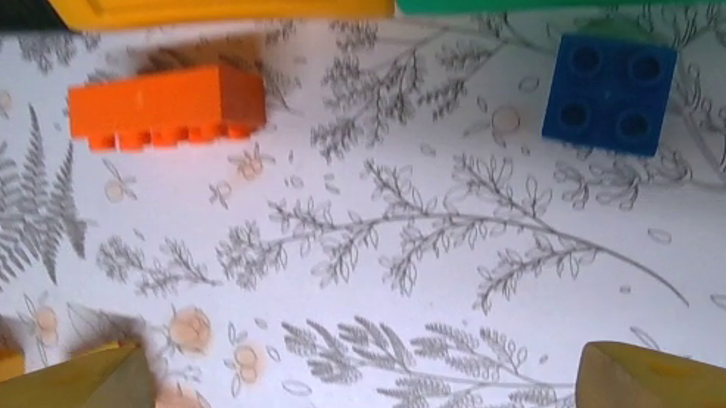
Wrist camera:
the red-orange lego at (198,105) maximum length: 7.0 cm
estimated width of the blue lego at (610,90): 3.1 cm
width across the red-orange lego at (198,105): 2.5 cm
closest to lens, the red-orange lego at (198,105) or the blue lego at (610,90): the blue lego
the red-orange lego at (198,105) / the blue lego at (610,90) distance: 12.8 cm
